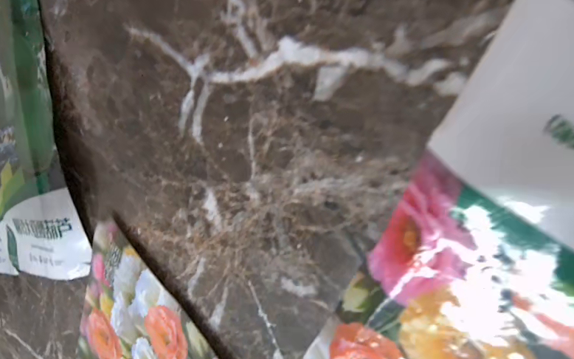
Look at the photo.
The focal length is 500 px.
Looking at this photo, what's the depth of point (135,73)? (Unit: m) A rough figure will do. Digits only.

0.21

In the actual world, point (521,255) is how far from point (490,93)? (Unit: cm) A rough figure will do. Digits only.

4

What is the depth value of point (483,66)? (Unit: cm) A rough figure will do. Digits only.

11

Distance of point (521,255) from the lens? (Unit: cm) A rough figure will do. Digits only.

11

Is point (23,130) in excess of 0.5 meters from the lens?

no

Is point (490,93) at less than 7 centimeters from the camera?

no

